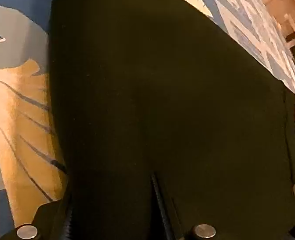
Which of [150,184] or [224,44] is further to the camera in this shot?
[224,44]

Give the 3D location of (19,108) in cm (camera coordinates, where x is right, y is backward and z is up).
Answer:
(-6.5, -12.7, 0.6)

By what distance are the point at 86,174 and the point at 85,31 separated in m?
0.076

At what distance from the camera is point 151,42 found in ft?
0.560

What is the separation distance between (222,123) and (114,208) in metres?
0.117

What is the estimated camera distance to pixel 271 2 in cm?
218.7

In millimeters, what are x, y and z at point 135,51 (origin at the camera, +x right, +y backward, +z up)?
(-7, -155, 40)

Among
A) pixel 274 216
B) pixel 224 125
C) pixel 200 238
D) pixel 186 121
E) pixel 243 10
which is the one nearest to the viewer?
pixel 200 238

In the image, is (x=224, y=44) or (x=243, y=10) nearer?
(x=224, y=44)

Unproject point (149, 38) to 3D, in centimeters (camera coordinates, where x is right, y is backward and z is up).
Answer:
(0.2, -17.1, 5.3)

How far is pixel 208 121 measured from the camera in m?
0.177

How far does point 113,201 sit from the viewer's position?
97 millimetres

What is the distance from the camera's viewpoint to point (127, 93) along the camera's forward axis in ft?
0.424

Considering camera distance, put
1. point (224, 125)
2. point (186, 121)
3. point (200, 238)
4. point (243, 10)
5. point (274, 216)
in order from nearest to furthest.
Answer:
point (200, 238) → point (186, 121) → point (224, 125) → point (274, 216) → point (243, 10)

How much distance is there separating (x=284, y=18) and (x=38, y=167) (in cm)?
266.7

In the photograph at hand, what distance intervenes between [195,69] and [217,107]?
32 mm

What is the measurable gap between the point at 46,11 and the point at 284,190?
0.261 metres

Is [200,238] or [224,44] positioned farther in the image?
[224,44]

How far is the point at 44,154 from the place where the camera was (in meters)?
0.127

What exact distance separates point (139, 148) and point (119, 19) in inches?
3.25

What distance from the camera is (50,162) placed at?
128 mm

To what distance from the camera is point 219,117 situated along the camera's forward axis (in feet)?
0.616

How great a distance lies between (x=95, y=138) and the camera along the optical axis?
0.356 feet
